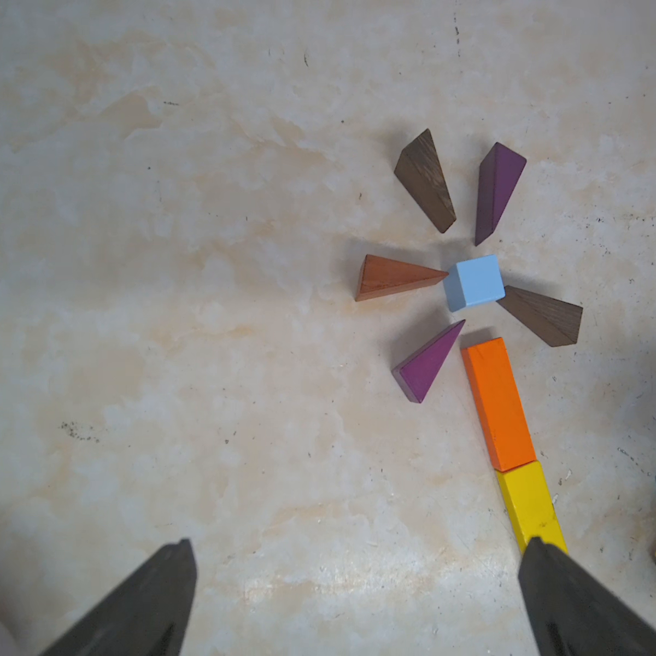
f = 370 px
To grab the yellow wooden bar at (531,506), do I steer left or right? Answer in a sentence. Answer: Measured against the claw, the yellow wooden bar at (531,506) lies right.
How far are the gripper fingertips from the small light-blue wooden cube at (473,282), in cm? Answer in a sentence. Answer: Measured at the fingertips, my distance to the small light-blue wooden cube at (473,282) is 20.3cm.
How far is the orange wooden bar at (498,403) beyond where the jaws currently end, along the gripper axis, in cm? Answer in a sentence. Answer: For the fingertips to be even with the orange wooden bar at (498,403), the arm must advance 15.9cm.
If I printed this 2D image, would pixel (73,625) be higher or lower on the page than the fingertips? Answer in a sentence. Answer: In the 2D image, pixel (73,625) appears lower than the fingertips.
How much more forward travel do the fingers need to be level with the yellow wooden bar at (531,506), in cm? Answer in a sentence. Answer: Only counting the approach direction, the yellow wooden bar at (531,506) is forward of the fingertip plane by 12.7cm.
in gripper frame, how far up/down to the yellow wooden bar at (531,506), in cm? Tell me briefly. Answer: It's 12.8cm down in the gripper's frame.
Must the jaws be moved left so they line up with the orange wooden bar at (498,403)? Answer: No
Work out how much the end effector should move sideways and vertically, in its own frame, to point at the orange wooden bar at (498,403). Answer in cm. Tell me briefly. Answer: It's 10.9cm right and 6.6cm down in the gripper's frame.
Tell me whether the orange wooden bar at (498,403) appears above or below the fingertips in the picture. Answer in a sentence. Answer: In the picture, the orange wooden bar at (498,403) is above the fingertips.
